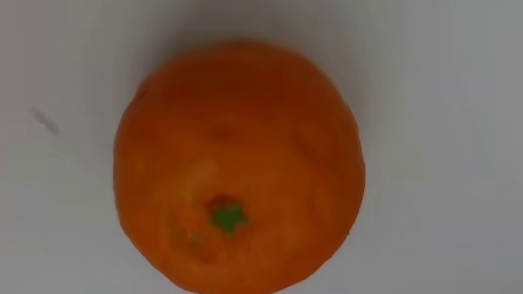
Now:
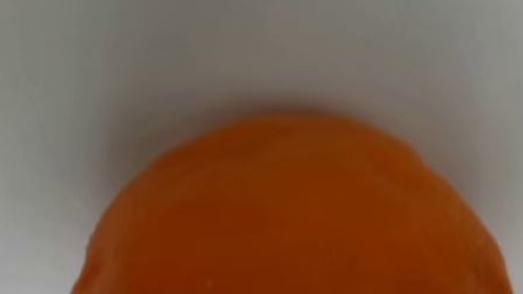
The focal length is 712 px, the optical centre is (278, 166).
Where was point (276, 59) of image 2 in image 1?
[255, 22]
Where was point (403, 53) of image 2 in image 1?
[323, 28]
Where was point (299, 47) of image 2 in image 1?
[268, 17]
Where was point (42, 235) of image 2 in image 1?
[104, 115]
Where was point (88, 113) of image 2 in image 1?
[147, 40]
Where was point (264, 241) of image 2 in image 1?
[243, 82]
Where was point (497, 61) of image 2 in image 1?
[373, 40]
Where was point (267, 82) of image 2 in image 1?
[249, 34]
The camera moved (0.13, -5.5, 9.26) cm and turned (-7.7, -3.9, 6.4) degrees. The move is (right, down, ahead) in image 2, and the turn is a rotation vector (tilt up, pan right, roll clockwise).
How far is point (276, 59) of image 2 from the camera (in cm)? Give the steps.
Same point in image 1: (255, 22)
Lens distortion: small
Corrected for the turn = (255, 22) rotated by (7.7, 3.9, -6.4) degrees = (282, -80)
Disparity in y = -80 − 59 = -139 px
Pixels from centre = -80 − 166 = -246 px
Depth = (focal length × move down − pixels from centre × move ahead) ÷ disparity = (712 × (-5.5) − (-246) × 9.26) ÷ (-139) = (-3916 − (-2277.96)) ÷ (-139) = -1638.04 ÷ (-139) = 11.8 cm
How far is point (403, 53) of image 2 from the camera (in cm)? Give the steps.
Same point in image 1: (323, 28)
Lens distortion: small
Corrected for the turn = (323, 28) rotated by (7.7, 3.9, -6.4) degrees = (353, -83)
Disparity in y = -83 − 53 = -136 px
Pixels from centre = -83 − 166 = -249 px
Depth = (focal length × move down − pixels from centre × move ahead) ÷ disparity = (712 × (-5.5) − (-249) × 9.26) ÷ (-136) = (-3916 − (-2305.74)) ÷ (-136) = -1610.26 ÷ (-136) = 11.8 cm
